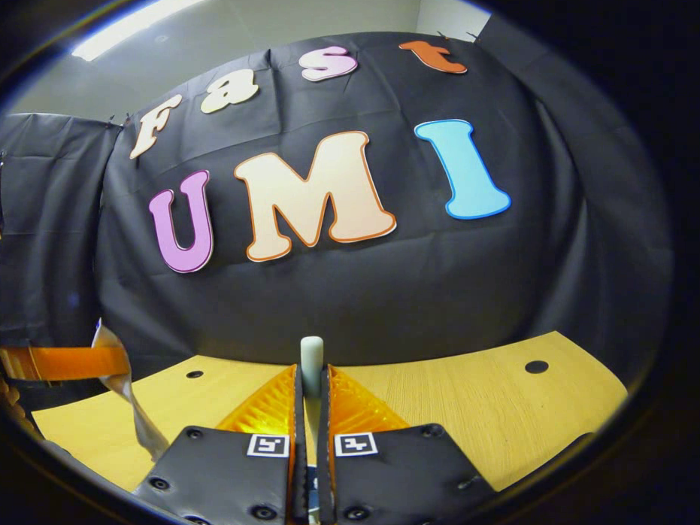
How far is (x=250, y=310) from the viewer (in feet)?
1.848

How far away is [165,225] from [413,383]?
2.654 feet

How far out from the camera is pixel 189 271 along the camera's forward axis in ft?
1.863

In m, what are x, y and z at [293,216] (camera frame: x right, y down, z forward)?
(-0.124, -0.118, 0.521)

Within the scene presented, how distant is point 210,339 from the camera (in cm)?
59.7

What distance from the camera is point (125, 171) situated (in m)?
0.551

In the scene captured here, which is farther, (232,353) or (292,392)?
(232,353)

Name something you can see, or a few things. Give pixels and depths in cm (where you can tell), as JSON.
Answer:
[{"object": "toothbrush", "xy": [311, 357], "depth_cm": 12.5}, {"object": "wooden desktop", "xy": [472, 410], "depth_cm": 27.1}, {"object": "hanging toothpaste tube", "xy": [130, 395]}]

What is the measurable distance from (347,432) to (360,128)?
23.32 inches

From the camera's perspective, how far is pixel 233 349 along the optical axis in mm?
589

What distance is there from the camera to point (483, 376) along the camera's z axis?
36.1cm

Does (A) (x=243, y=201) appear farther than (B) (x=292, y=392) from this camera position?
Yes

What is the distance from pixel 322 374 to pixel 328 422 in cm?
4.7

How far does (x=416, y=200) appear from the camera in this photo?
1.586ft

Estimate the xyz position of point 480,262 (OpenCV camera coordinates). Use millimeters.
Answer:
(281, 0, 464)

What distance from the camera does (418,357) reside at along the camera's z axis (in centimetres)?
51.3

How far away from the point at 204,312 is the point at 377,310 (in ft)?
1.580

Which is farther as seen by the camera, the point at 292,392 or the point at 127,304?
the point at 127,304
